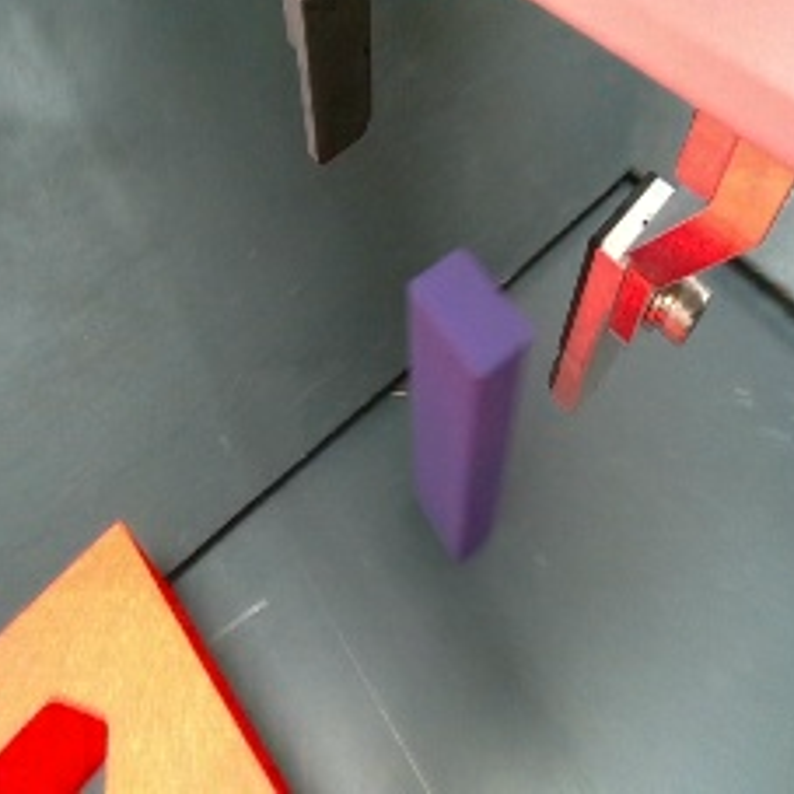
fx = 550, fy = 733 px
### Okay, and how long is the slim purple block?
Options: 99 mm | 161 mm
99 mm

